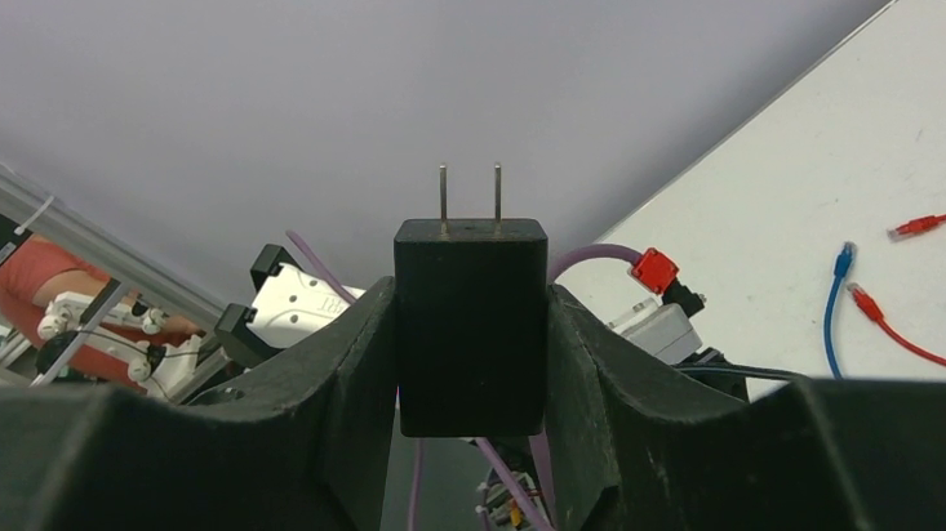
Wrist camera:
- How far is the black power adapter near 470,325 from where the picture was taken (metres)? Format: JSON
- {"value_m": 0.130}
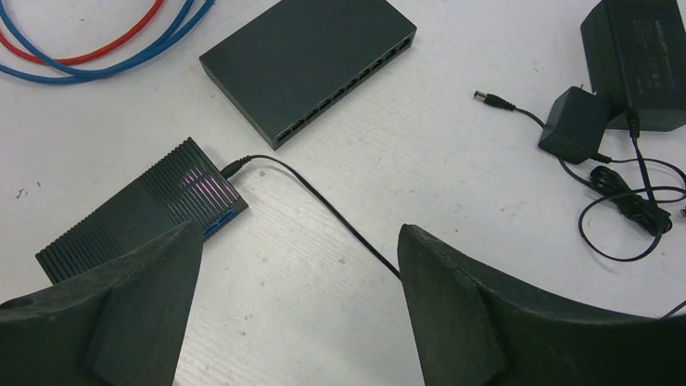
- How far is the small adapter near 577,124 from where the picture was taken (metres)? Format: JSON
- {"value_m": 0.304}
